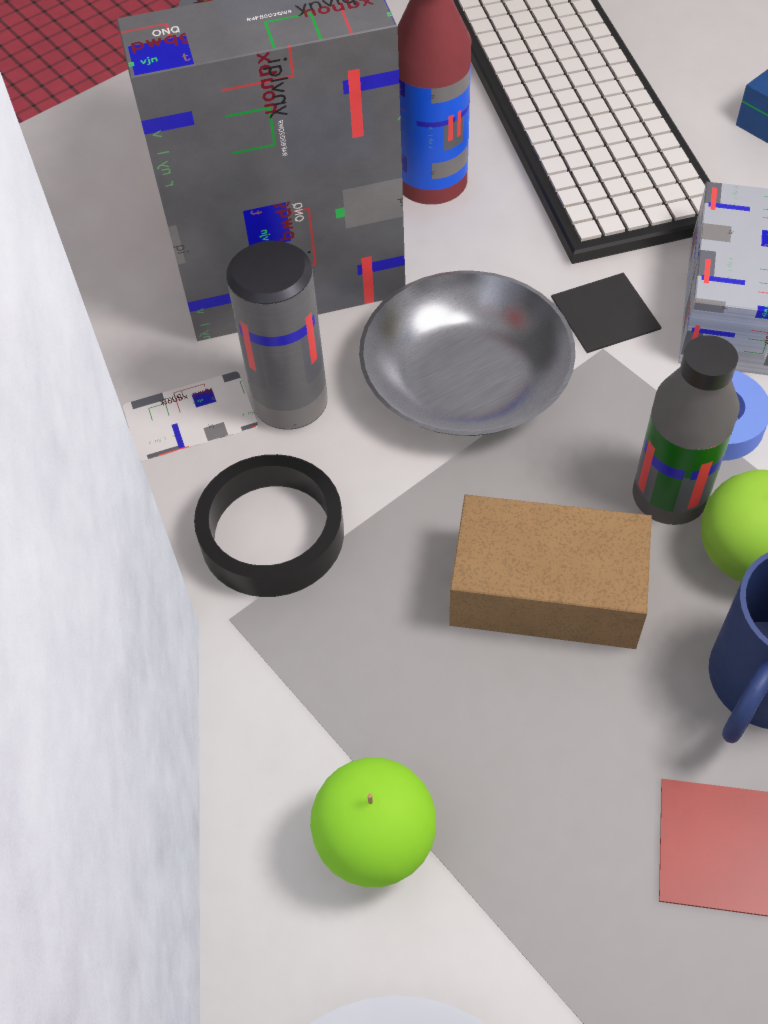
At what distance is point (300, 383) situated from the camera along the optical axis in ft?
2.554

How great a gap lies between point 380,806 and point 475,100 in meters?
0.649

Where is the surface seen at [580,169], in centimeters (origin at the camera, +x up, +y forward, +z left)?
(27.1, 93.0, -15.5)

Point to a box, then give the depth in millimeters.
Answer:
(274, 142), 740 millimeters

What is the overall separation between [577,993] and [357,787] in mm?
156

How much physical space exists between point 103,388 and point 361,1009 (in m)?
0.336

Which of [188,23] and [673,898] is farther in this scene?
[188,23]

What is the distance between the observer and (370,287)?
0.868 meters

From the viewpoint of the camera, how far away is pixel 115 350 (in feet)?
2.843

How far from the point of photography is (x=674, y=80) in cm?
101.1

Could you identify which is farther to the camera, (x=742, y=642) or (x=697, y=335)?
(x=697, y=335)

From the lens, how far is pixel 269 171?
75.8 centimetres

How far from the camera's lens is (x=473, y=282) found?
85.5cm

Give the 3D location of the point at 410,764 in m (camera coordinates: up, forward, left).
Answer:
(-0.146, 0.682, -0.015)

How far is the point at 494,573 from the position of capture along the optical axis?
2.283 ft

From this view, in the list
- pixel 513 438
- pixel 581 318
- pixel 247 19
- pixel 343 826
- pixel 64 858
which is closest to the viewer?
pixel 64 858

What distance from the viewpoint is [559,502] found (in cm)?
77.7

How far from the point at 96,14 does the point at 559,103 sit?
1.882 meters
